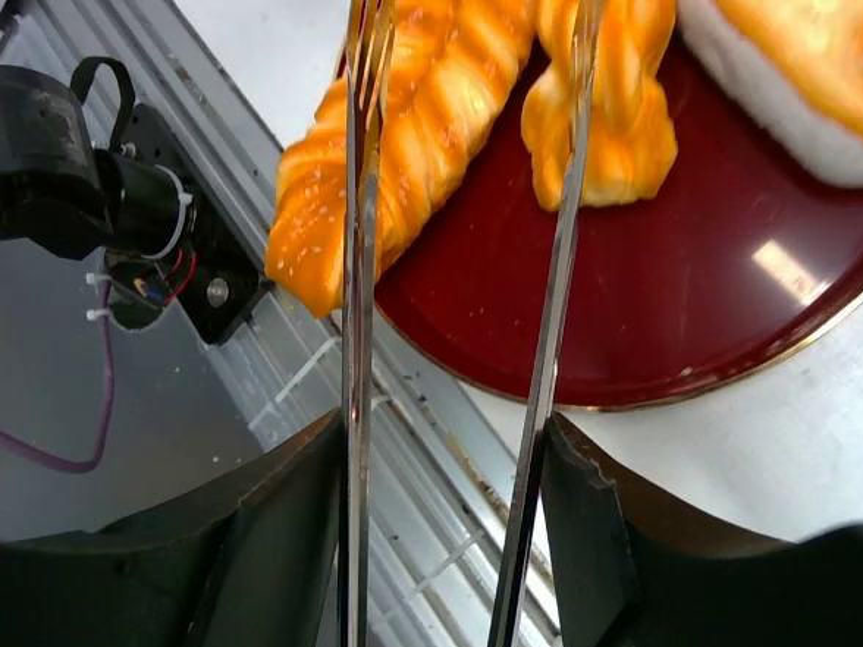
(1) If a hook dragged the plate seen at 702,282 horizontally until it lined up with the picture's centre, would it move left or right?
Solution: left
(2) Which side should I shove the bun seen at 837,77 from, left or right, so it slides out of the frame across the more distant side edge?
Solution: right
